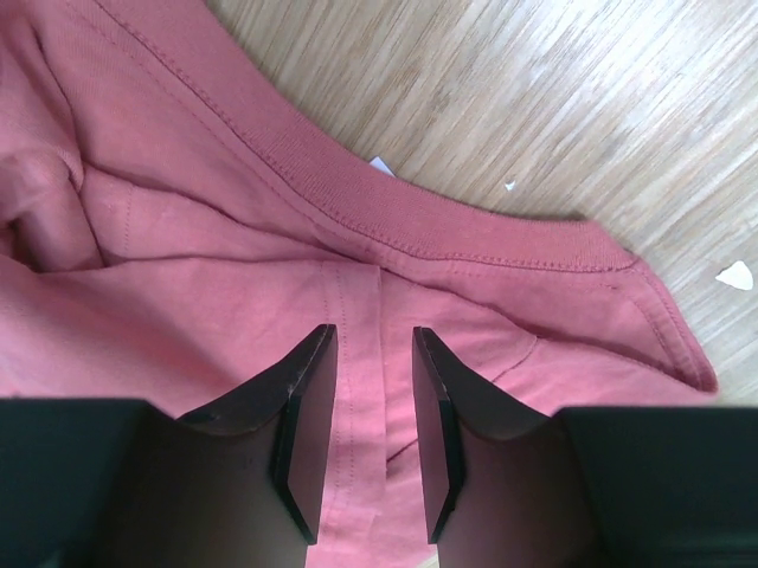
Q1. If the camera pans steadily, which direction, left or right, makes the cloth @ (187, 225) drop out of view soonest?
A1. right

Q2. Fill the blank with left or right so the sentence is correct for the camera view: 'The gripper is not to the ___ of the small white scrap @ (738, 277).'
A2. right

